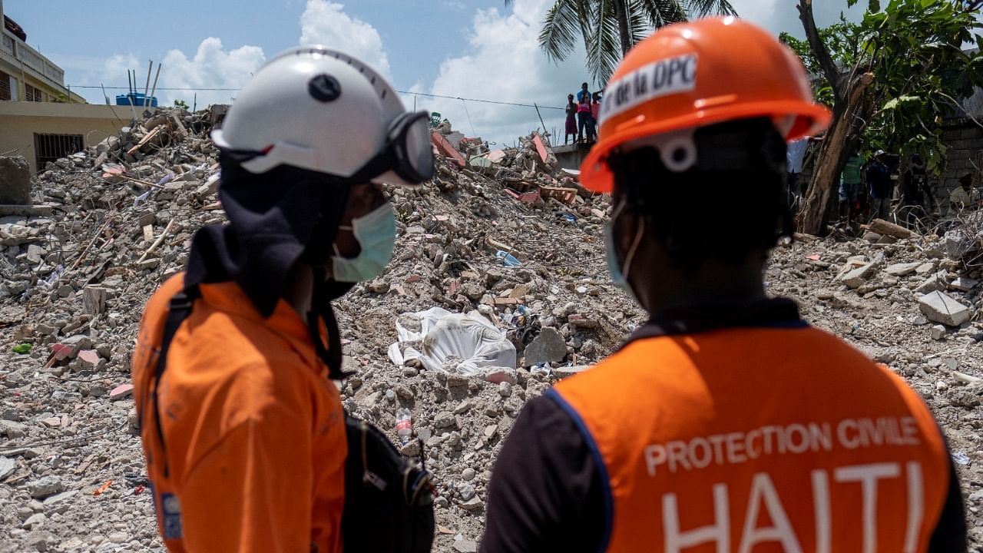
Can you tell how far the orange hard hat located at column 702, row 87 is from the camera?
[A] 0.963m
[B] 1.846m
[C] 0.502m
[A]

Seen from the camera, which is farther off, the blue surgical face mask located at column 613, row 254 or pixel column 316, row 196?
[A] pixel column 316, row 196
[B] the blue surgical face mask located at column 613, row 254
[A]

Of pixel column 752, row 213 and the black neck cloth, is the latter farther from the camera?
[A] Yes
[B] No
[A]

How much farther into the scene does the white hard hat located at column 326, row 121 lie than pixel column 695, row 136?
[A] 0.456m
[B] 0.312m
[B]

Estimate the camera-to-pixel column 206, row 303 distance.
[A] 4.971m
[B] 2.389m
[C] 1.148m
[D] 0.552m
[C]

